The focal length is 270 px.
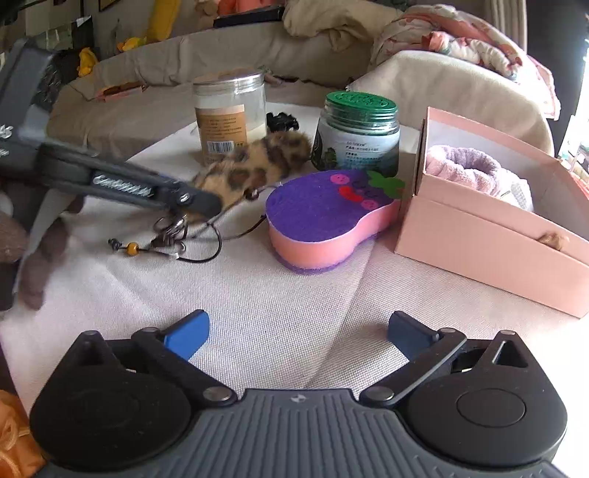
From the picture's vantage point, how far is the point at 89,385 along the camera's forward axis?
0.151ft

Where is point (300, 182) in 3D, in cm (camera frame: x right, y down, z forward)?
(0.1, -5.0, 20.2)

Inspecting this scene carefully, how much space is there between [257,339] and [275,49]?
1132 mm

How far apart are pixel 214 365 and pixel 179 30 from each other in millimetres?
1678

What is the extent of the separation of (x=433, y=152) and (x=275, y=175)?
0.144m

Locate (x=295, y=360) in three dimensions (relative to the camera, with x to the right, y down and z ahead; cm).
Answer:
(-0.2, 6.0, 13.9)

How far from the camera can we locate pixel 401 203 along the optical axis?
0.195m

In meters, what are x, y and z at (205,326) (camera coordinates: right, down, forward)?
(-0.049, 0.041, 0.135)

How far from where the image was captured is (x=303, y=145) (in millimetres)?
249

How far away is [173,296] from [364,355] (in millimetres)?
125

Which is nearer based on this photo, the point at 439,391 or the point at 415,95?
the point at 439,391

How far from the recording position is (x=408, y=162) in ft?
0.995

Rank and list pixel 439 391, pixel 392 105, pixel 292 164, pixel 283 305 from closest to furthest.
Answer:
pixel 439 391, pixel 283 305, pixel 392 105, pixel 292 164

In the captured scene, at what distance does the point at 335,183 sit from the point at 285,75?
985mm

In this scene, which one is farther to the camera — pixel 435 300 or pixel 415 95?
pixel 415 95

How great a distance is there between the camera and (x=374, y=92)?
1.166ft

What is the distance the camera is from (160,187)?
0.158 metres

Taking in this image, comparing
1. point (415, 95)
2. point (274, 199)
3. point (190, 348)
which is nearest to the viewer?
point (190, 348)

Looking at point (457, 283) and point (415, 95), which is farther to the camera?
point (415, 95)

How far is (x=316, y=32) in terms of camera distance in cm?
76.7

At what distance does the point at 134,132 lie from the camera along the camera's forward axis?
662 mm

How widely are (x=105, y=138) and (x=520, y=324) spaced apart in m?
1.095

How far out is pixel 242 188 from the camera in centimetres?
23.4
